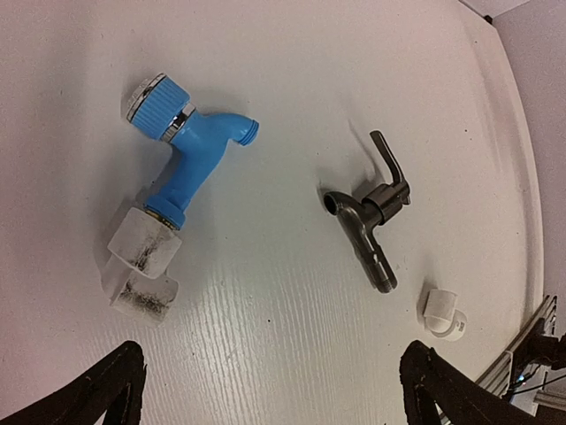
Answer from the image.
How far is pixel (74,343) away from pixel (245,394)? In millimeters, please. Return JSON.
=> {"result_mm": 133}
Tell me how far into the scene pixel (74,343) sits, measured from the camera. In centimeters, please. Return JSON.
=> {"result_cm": 15.8}
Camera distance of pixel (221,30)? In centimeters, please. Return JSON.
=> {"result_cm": 22.2}
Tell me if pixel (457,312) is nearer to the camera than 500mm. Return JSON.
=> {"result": true}
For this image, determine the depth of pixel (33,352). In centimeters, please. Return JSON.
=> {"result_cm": 14.3}
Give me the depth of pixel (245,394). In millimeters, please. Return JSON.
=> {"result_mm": 205}
